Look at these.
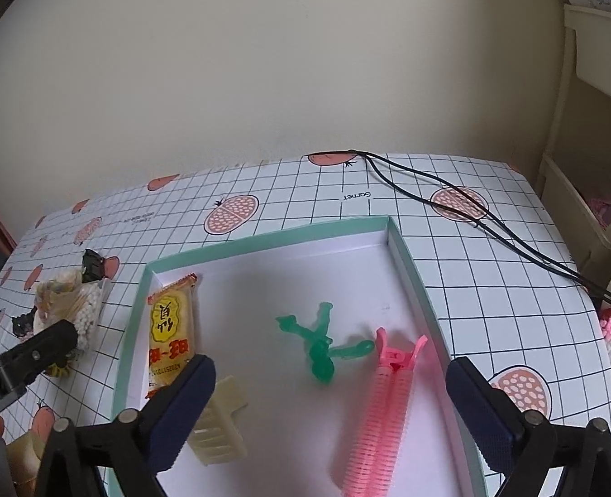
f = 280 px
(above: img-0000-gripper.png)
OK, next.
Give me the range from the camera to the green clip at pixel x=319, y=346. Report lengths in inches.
6.8 inches
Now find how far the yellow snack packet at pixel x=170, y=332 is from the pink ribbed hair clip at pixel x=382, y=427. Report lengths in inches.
6.2 inches
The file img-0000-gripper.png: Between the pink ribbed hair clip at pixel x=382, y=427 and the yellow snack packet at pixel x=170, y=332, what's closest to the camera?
The pink ribbed hair clip
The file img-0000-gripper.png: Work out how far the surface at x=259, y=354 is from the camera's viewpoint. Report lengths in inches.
7.3 inches
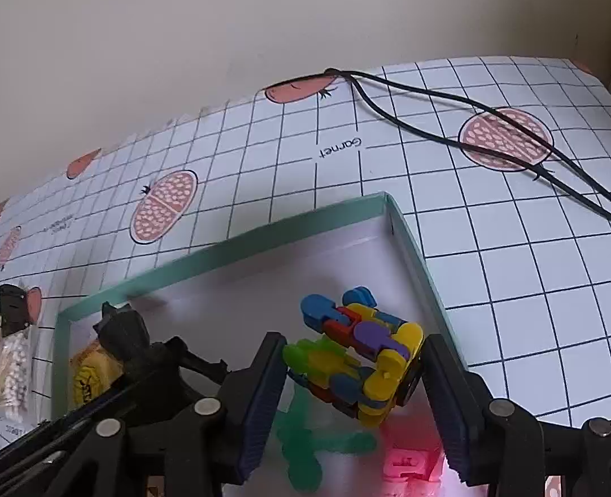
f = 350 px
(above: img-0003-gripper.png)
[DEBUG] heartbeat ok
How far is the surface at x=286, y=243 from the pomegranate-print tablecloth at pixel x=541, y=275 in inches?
5.2 inches
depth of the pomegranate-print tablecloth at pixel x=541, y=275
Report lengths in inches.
5.7 inches
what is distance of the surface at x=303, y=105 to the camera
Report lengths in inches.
10.5 inches
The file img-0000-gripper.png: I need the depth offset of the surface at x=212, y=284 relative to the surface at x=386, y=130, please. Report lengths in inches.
-5.5 inches
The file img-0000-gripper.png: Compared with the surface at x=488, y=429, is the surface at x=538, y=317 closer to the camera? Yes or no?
No
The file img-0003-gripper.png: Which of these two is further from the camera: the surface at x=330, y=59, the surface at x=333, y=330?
The surface at x=330, y=59
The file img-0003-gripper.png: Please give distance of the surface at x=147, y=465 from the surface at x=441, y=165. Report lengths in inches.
8.1 inches
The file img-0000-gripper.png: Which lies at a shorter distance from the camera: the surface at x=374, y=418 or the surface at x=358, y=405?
The surface at x=374, y=418
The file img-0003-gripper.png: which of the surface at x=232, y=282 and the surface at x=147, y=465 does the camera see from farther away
The surface at x=232, y=282
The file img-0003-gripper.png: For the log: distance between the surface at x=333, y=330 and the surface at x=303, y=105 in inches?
8.5 inches
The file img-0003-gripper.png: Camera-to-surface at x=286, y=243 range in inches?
7.0 inches
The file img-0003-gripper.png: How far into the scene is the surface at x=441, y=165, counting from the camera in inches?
7.7 inches
